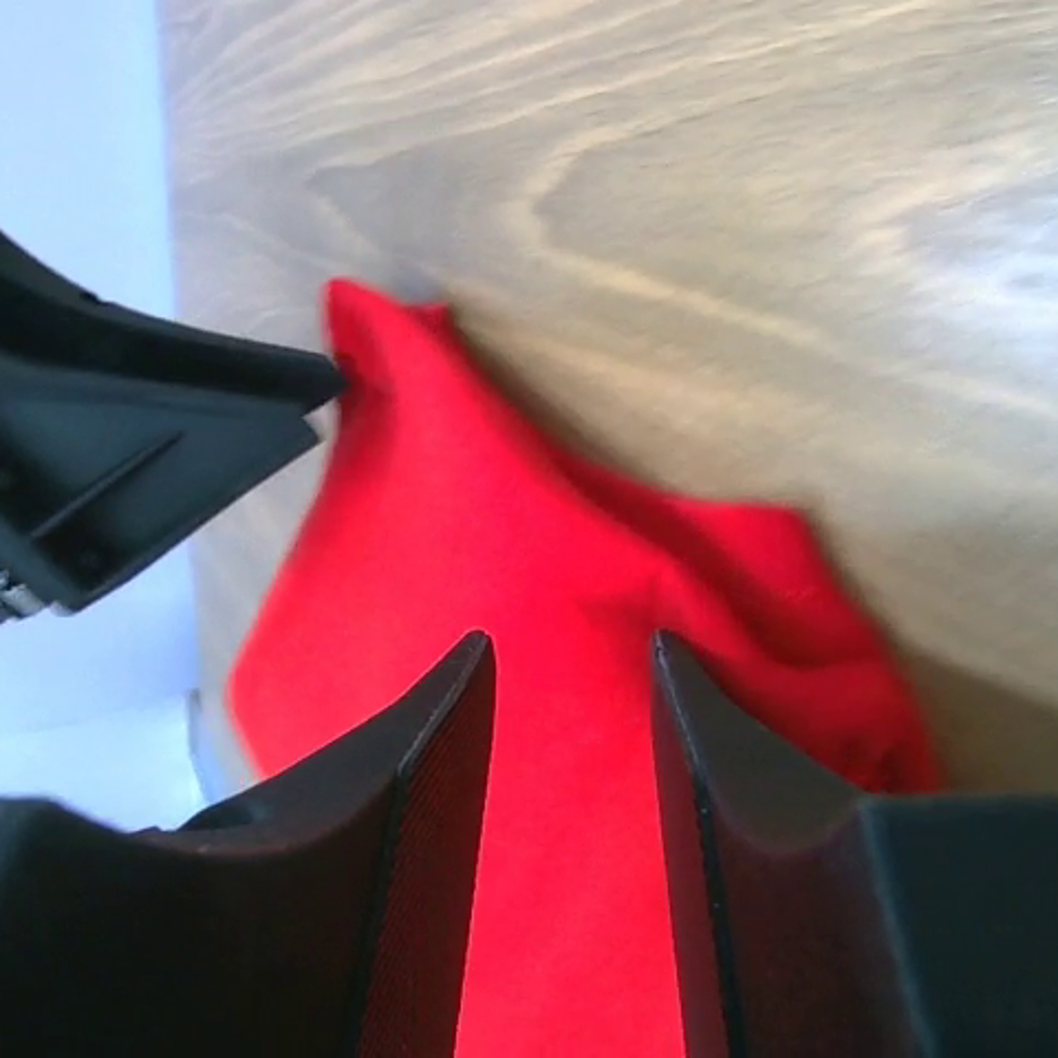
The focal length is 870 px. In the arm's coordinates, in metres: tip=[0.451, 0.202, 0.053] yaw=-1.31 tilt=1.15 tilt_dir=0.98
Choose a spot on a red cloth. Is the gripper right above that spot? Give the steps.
Red cloth: at (452, 523)
Going straight down, the gripper lands at: (675, 629)
Gap right in the image ≈ -0.085 m
Gap up in the image ≈ 0.014 m
Image right, in the arm's axes = (cos(yaw), sin(yaw)) = (cos(-1.31), sin(-1.31)) = (0.258, -0.966)
Image up, in the arm's axes = (-sin(yaw), cos(yaw)) = (0.966, 0.258)
Move = gap right × image right + gap up × image up = -0.085 × (0.258, -0.966) + 0.014 × (0.966, 0.258) = (-0.008, 0.086) m
New position = tip + move = (0.451, 0.202) + (-0.008, 0.086) = (0.443, 0.288) m
Length of the move = √((-0.008)² + 0.086²) = 0.086 m
Lined up (within 0.02 m)? 0.086 ≥ 0.02, so no
